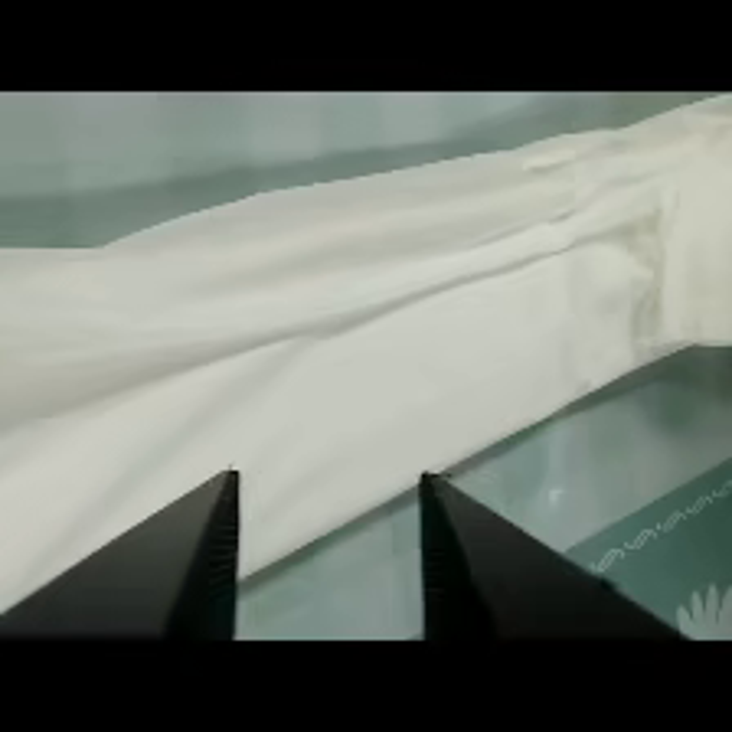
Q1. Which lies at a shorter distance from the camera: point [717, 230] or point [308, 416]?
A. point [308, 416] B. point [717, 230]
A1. A

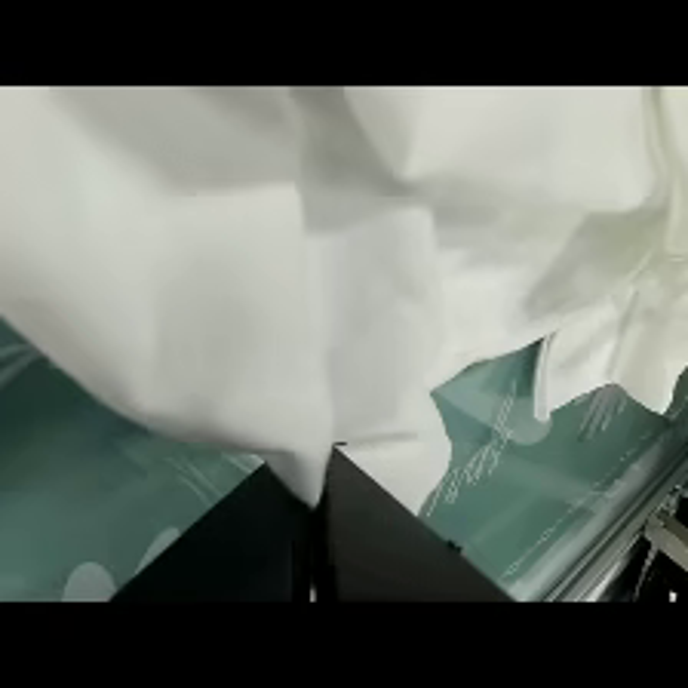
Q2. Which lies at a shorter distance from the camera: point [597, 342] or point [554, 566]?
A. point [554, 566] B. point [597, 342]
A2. B

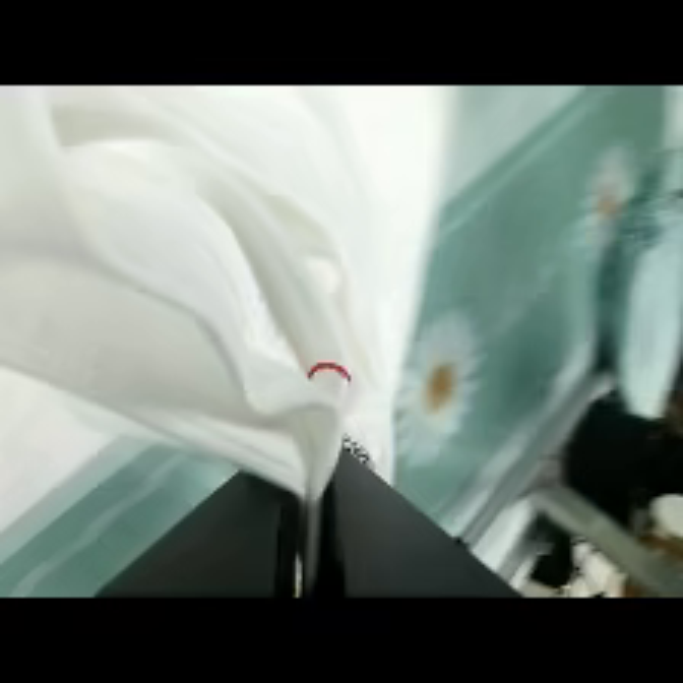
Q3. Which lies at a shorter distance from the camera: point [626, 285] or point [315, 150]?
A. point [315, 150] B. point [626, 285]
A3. A

